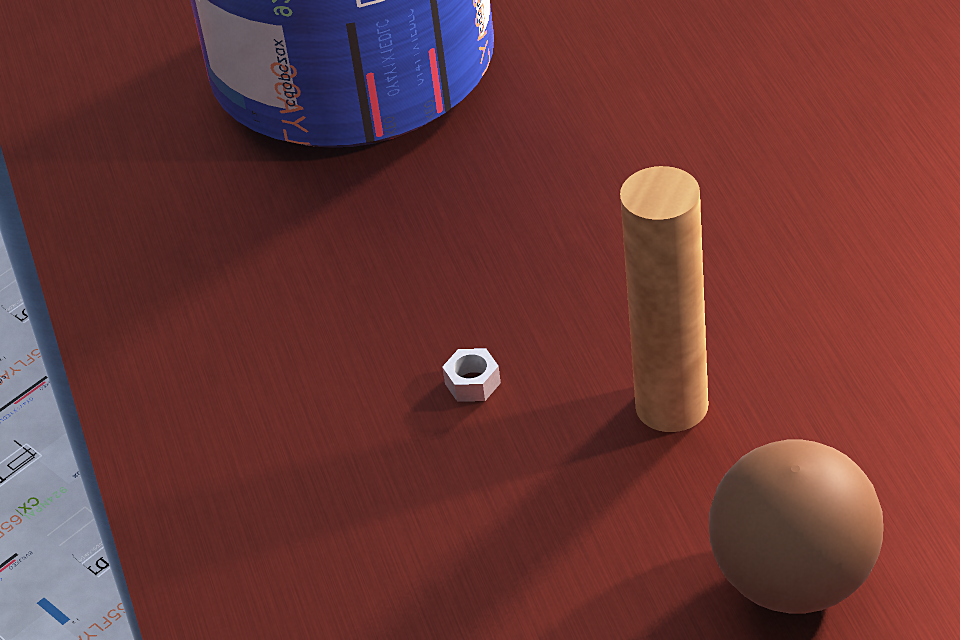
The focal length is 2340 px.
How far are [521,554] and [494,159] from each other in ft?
0.486

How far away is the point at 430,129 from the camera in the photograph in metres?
0.692

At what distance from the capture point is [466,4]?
674 millimetres

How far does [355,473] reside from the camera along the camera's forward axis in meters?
0.599

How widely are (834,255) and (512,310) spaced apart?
0.089 meters

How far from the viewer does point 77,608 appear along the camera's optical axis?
7.932ft

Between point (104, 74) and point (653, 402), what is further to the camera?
point (104, 74)

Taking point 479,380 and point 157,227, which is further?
point 157,227

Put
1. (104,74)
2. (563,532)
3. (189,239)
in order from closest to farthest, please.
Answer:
(563,532) < (189,239) < (104,74)

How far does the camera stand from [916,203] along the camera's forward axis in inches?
25.58

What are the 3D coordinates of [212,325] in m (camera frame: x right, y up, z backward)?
(-0.073, -0.002, -0.642)

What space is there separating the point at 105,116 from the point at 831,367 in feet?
0.790

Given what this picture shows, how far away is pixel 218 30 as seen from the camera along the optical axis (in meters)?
0.670

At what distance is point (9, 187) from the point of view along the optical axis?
0.814m

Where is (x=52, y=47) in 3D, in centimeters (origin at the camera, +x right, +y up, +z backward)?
(-13.5, 8.6, -73.8)

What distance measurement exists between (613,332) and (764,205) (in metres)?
0.064

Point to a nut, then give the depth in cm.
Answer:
(470, 365), 61.8 cm

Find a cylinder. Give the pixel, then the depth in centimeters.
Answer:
[665,296], 56.4 centimeters

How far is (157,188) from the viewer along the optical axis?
68.5 cm
